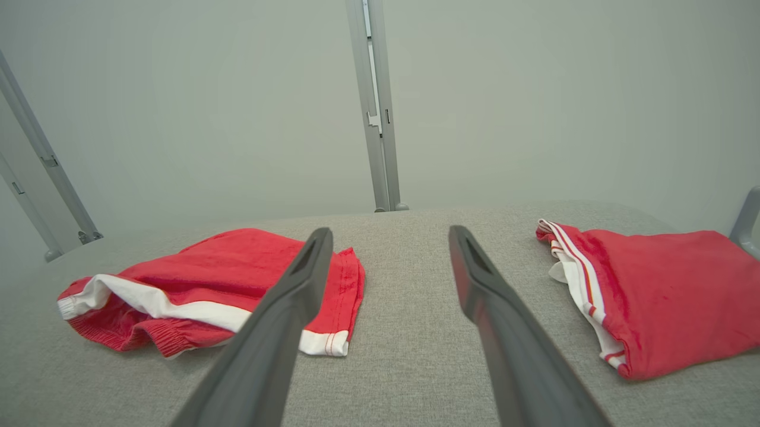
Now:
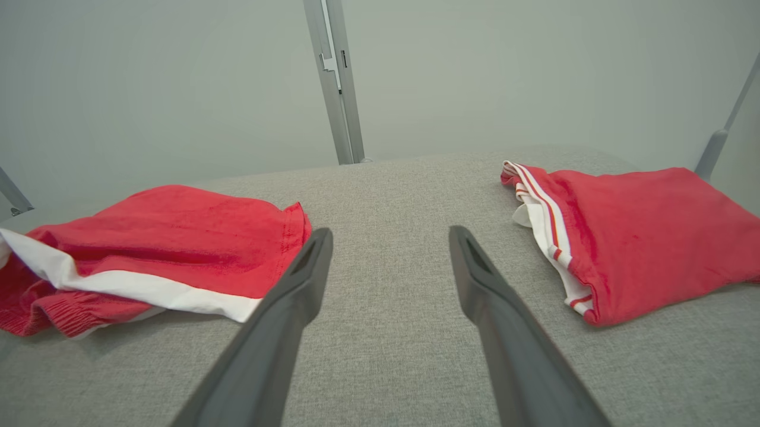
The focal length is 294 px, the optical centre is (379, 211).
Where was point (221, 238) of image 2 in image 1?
hidden
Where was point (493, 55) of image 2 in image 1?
[525, 114]
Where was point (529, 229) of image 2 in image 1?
[565, 284]
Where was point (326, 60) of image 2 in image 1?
[372, 117]
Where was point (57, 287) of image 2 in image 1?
[155, 316]
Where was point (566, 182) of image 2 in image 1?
[599, 241]
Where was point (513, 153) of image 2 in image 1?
[546, 208]
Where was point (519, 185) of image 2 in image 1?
[554, 242]
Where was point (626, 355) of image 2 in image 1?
[658, 408]
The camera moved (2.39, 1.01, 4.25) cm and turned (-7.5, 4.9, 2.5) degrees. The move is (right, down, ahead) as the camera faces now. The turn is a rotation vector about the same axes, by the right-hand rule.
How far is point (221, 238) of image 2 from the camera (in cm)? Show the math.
Match in image 1: hidden, so can't triangulate
Estimated depth ~ 25.9 cm
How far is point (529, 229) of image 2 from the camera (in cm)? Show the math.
Match in image 1: (565, 284)
Lens distortion: small
Corrected for the turn = (565, 284) rotated by (7.5, -4.9, -2.5) degrees = (530, 235)
Disparity in y = 235 - 229 = 6 px, too small to triangulate
Estimated depth ~ 27.3 cm
